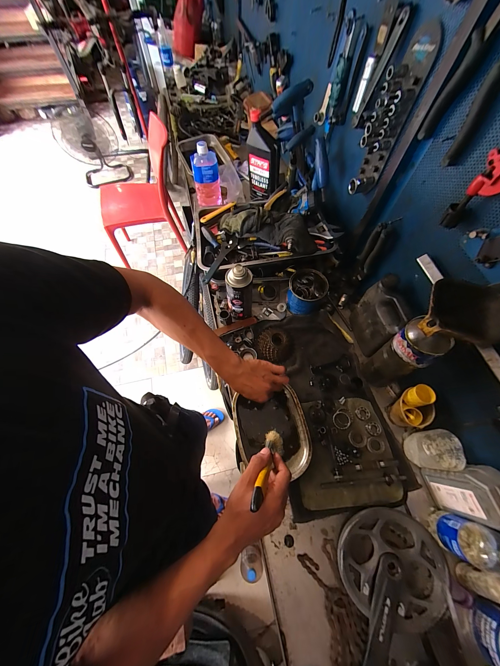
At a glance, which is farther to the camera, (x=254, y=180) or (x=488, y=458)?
(x=254, y=180)

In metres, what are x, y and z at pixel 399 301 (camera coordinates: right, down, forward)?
(0.307, -0.065, 0.495)

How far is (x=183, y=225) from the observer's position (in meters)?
2.156

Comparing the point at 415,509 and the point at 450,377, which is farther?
the point at 415,509

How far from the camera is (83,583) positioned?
0.611 ft

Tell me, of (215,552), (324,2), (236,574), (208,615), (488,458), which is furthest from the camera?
(236,574)

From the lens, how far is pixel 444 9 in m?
0.347

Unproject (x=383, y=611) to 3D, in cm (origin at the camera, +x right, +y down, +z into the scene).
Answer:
(22.2, 46.4, 39.4)

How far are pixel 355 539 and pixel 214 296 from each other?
654 mm

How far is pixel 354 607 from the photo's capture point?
0.417 meters

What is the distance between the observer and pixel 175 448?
0.466m

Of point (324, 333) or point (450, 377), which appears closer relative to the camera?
point (450, 377)

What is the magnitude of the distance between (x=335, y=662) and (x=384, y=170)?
3.015 ft

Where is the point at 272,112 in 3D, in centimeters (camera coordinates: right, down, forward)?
(5.7, -56.0, 61.3)

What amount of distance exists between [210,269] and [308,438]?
0.473m

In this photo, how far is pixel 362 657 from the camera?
1.296 ft

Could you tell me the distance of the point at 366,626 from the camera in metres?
0.405

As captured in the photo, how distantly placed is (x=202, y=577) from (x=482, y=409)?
0.508m

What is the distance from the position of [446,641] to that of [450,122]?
0.822 m

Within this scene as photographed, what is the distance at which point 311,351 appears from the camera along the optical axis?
64.6 cm

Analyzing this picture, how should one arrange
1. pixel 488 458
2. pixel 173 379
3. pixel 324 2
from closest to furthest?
pixel 488 458, pixel 324 2, pixel 173 379

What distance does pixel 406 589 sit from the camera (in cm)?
42.4

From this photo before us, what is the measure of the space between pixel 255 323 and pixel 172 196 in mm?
2174
